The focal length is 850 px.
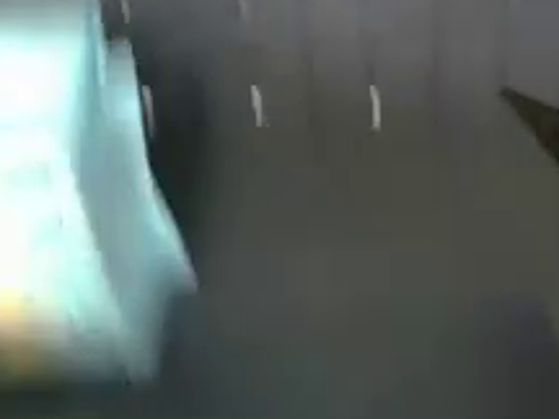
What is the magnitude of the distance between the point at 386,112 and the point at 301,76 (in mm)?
42

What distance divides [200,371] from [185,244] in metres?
0.066

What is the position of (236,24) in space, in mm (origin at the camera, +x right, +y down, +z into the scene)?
(-20, -82, 380)

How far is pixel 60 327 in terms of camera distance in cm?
32.4

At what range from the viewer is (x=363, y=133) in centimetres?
40.8

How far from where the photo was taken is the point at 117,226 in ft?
1.023

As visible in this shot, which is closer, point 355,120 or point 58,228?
point 58,228

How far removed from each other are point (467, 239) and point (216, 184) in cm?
11.0

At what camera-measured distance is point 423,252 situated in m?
0.357

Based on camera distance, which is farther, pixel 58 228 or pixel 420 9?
pixel 420 9

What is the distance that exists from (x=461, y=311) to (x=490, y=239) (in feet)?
0.124

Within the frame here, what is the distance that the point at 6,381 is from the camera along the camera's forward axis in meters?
0.332

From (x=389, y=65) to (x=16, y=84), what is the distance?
170mm

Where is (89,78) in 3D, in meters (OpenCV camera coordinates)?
(-0.066, -0.045, 0.290)

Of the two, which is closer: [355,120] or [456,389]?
[456,389]

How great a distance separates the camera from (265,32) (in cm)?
38.1

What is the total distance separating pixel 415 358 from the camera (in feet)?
1.061

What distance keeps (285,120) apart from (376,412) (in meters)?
0.155

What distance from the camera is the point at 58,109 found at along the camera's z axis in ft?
0.912

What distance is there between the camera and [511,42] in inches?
14.79

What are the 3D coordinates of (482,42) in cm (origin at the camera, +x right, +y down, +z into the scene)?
(8.2, -7.0, 37.6)
